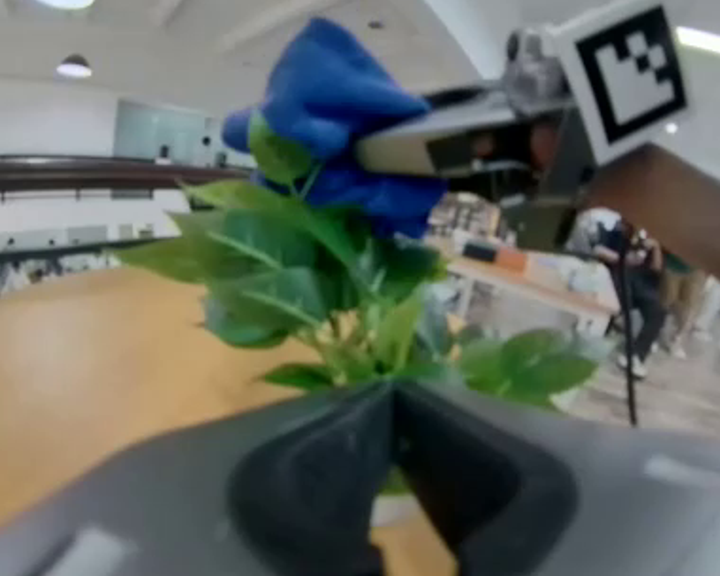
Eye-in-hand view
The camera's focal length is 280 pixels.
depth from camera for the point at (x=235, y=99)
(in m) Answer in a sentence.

The camera is 5.05 m from the point at (x=235, y=99).

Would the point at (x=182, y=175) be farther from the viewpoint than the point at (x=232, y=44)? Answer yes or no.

no

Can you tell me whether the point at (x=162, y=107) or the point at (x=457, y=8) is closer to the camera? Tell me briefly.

Should be the point at (x=457, y=8).

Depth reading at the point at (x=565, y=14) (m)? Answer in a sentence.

Its depth is about 1.95 m.

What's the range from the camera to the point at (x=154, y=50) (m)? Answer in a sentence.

The point at (x=154, y=50) sits about 3.43 m away.

